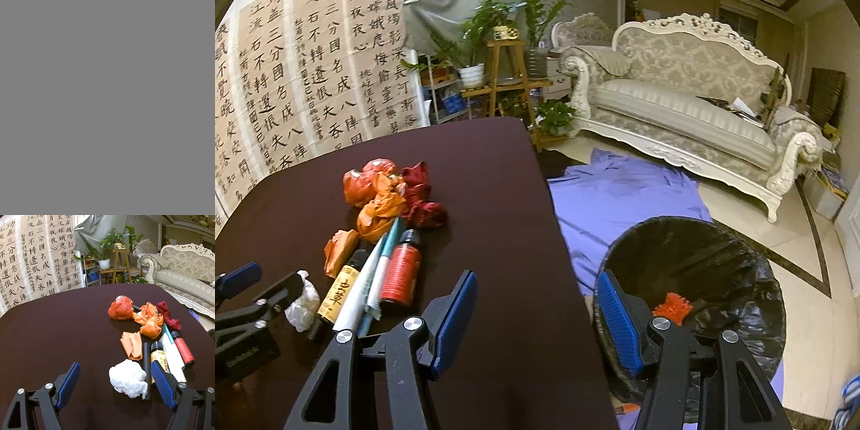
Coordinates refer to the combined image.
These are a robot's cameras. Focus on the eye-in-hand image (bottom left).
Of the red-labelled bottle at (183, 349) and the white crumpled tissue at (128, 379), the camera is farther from the red-labelled bottle.
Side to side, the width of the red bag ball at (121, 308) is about 4.8 cm.
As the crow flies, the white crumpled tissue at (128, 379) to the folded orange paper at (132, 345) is 6.6 cm.
